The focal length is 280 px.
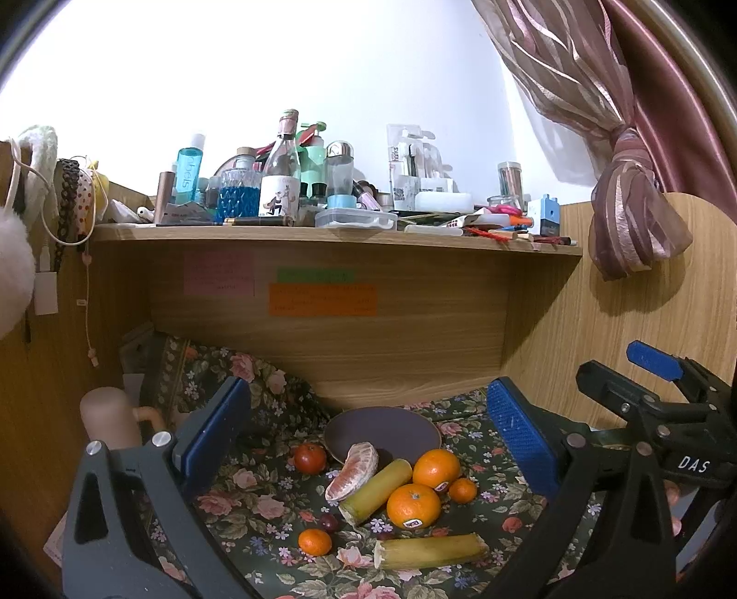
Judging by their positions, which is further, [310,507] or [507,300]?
[507,300]

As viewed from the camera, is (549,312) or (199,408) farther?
(549,312)

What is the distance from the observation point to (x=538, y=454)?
6.3cm

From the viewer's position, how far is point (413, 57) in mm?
496

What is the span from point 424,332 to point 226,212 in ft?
1.41

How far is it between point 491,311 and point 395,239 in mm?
389

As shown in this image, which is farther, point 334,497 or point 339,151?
point 339,151

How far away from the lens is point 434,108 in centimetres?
52.7

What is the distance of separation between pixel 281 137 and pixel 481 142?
483mm

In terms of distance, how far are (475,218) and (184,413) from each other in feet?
1.65

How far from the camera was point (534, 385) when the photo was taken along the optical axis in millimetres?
501

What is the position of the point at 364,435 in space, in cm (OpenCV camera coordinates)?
(-0.7, 23.4, 45.1)

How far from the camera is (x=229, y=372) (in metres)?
0.39

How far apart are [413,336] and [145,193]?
63.5 cm

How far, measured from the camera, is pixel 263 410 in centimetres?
40.4

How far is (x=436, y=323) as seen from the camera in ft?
1.89

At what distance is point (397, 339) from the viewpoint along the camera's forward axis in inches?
22.19

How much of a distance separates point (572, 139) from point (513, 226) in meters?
0.30

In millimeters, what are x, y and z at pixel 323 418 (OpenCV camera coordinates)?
(-85, 228, 507)

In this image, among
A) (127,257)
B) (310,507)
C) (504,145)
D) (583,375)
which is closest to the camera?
(583,375)

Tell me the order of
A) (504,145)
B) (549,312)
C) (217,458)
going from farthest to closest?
(504,145) → (549,312) → (217,458)

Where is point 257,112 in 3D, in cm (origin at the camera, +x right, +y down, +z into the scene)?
(-22.4, -37.5, 45.0)

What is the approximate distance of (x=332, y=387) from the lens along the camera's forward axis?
0.55 meters
